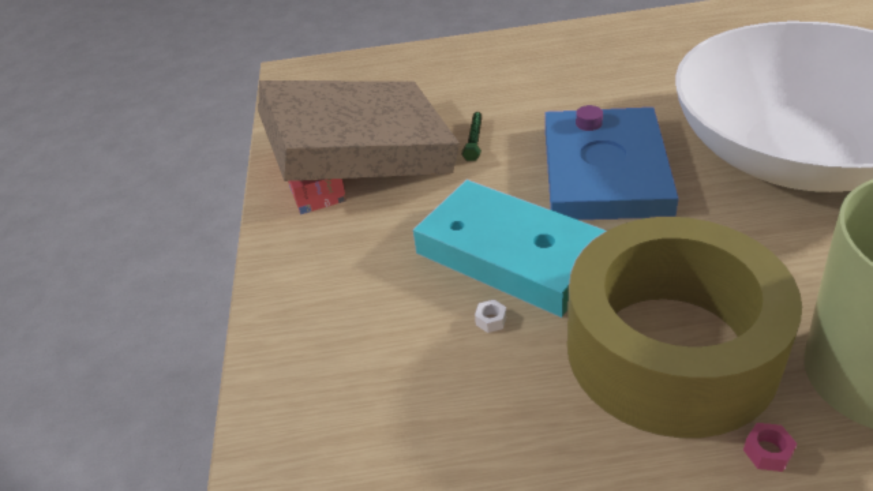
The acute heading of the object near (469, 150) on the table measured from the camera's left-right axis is 82°.
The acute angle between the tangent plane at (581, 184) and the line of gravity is 90°.
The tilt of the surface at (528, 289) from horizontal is 90°.
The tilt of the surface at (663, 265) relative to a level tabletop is 90°.
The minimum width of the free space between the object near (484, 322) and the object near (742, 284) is 3.7 centimetres.
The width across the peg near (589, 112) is 1.9 centimetres.
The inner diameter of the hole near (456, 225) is 1.0 centimetres.
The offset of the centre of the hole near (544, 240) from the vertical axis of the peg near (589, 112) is 13.5 centimetres.
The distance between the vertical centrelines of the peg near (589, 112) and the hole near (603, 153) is 3.8 centimetres.
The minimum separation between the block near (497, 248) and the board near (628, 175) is 1.2 centimetres.
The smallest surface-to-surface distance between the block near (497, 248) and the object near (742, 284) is 0.6 centimetres.
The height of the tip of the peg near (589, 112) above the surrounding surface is 1.0 centimetres.
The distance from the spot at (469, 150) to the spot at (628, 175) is 11.5 centimetres.
